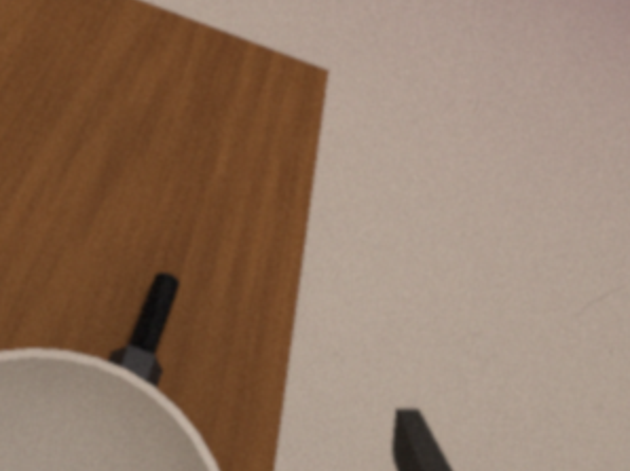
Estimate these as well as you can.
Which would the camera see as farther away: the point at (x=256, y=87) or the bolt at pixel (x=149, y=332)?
The point at (x=256, y=87).
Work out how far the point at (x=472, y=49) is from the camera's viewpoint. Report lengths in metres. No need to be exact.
0.52 metres.
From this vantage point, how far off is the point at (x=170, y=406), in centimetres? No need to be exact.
22 centimetres.
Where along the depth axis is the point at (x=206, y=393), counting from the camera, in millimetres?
277 millimetres.
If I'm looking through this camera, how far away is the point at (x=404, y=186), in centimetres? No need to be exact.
40 centimetres.
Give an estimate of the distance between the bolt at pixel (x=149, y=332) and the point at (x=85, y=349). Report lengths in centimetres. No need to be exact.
3 centimetres.
